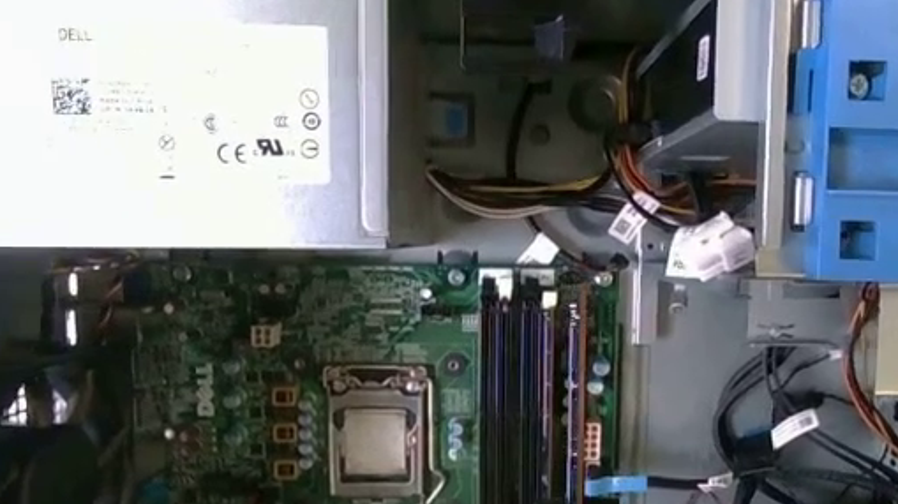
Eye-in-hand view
distance from the processor socket seen at x=381, y=425 to the motherboard seen at x=346, y=422 (centimeters)?
1.7 cm

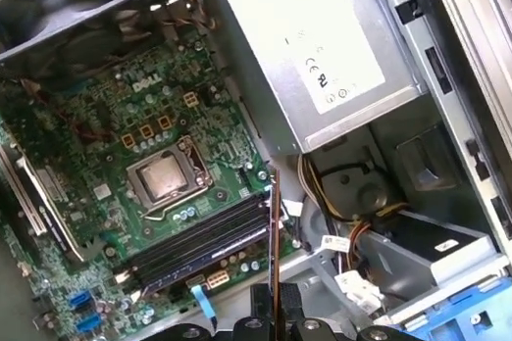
distance from the motherboard seen at x=121, y=182 to the processor socket seen at x=171, y=175?
[A] 3.1 cm
[B] 1.4 cm
[C] 4.7 cm
[D] 2.1 cm
[C] 4.7 cm

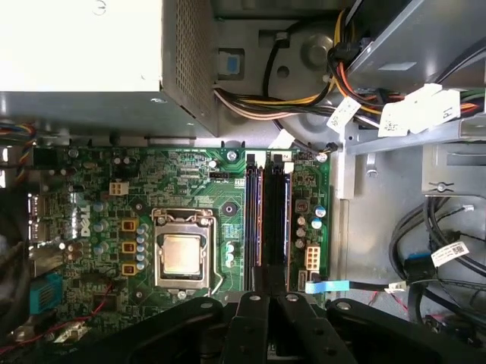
distance from the motherboard seen at x=159, y=227 to the CPU socket seen at x=184, y=230?
[A] 4.3 cm
[B] 1.0 cm
[C] 2.1 cm
[C] 2.1 cm

